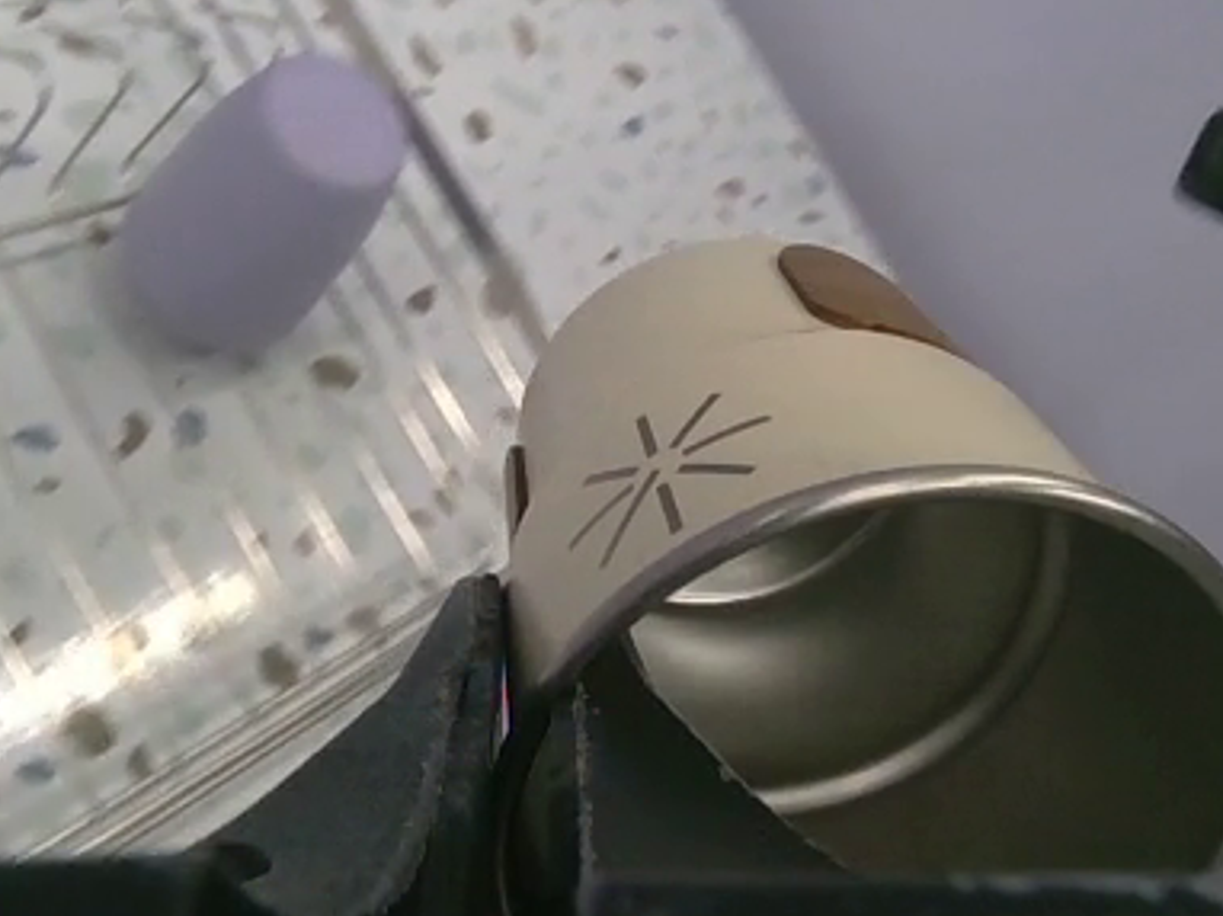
Prompt: Starting at the big steel cup at (x=965, y=661) in the picture, which horizontal direction leads toward the lavender cup at (x=241, y=229), right or left?
Response: left

Prompt: Were the two exactly the same model, which would appear bigger in this gripper's view, the lavender cup at (x=241, y=229) or the big steel cup at (x=965, y=661)?
Response: the big steel cup

Prompt: Which of the big steel cup at (x=965, y=661) or the lavender cup at (x=241, y=229) survives longer if the picture is cropped downward from its top?
Response: the big steel cup

Prompt: Would moving the gripper leftward in the image take it from the lavender cup at (x=241, y=229) toward the big steel cup at (x=965, y=661)?
Response: no

Prompt: If I tell someone to run a cable straight from the camera to one object, which needs more cable, the lavender cup at (x=241, y=229) or the big steel cup at (x=965, y=661)?
Response: the lavender cup

